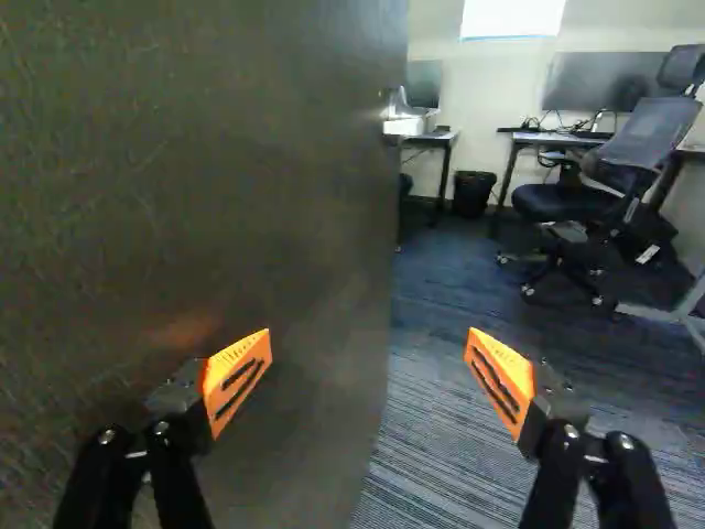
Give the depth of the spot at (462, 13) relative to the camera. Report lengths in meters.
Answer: 2.032 meters.
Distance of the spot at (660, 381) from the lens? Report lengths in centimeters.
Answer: 107.7 centimeters.
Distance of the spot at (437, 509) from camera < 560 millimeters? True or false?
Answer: False.
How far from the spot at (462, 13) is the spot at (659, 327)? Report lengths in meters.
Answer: 2.566 meters.
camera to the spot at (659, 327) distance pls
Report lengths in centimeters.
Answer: 132.2 centimeters.
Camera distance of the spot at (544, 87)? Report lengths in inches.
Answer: 79.0 inches.
